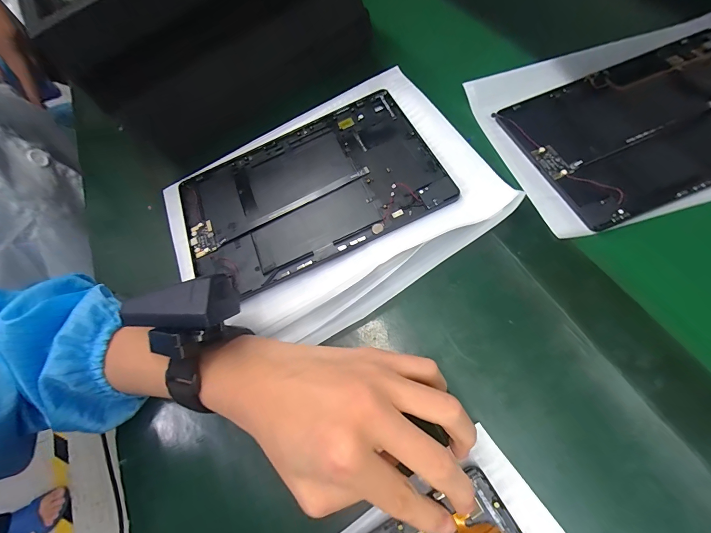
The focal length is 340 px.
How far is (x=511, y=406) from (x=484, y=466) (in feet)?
0.140

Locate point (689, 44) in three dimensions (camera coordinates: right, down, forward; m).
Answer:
(0.329, -0.219, 0.334)

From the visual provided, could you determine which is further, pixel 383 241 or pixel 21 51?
pixel 21 51

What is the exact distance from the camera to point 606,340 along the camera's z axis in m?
0.232

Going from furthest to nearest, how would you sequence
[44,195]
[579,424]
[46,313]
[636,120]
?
[44,195]
[636,120]
[46,313]
[579,424]

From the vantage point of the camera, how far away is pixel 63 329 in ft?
0.786

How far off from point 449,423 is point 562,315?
0.128 meters

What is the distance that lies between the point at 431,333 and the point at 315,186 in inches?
6.61

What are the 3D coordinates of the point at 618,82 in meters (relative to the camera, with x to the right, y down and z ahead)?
(0.255, -0.179, 0.329)

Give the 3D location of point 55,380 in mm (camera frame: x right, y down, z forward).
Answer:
(-209, 79, 236)

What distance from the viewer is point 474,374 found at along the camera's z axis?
0.803 feet

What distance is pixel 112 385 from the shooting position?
24.6cm

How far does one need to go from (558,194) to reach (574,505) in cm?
22.7

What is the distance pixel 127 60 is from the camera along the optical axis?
329 millimetres

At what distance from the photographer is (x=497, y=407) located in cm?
23.2

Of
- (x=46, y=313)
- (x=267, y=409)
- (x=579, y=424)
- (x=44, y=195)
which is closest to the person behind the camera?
(x=267, y=409)

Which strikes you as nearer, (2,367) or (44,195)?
(2,367)

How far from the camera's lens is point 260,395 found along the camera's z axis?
0.202m

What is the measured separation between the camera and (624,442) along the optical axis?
0.208 m

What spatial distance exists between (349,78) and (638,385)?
0.403 metres

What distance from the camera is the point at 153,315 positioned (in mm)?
212

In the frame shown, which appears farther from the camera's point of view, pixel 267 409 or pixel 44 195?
pixel 44 195

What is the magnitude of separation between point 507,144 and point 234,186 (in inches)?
10.66
